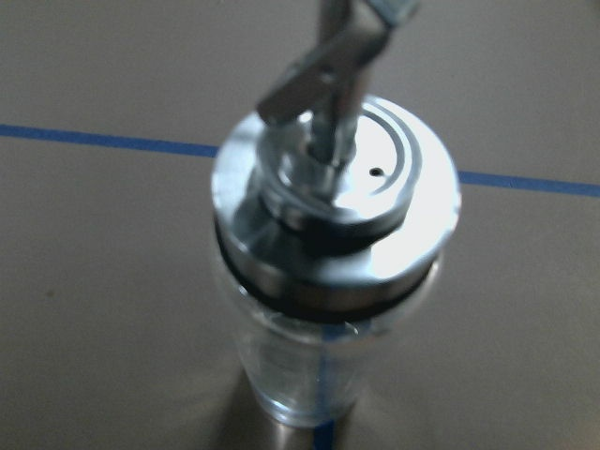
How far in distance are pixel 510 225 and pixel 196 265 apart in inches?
7.84

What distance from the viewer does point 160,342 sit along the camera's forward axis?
233 millimetres

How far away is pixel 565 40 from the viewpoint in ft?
1.222

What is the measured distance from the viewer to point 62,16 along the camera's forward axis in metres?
0.363

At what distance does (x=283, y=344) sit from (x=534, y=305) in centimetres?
20.1

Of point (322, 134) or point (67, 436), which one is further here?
point (67, 436)

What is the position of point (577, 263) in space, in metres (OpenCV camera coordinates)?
(0.170, 0.025, 0.267)

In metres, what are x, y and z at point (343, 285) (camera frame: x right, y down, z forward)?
(0.009, 0.013, 0.089)

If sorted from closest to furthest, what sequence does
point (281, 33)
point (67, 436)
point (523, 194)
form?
1. point (67, 436)
2. point (523, 194)
3. point (281, 33)

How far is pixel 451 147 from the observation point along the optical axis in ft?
1.013

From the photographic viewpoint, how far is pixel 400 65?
0.349 m

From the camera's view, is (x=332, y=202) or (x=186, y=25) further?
(x=186, y=25)

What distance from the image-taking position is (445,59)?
1.163 ft

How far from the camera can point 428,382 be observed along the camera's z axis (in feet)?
0.751

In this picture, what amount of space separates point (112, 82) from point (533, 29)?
35.6 cm

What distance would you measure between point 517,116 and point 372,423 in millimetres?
246

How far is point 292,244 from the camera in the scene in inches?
3.55

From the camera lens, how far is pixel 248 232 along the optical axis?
90 mm

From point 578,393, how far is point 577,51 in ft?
0.943

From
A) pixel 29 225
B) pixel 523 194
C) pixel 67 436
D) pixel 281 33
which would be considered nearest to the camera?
pixel 67 436

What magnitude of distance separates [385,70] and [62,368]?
0.300 meters

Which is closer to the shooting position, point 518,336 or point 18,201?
point 518,336

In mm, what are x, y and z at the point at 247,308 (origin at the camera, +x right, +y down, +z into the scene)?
(-13, 20, 104)
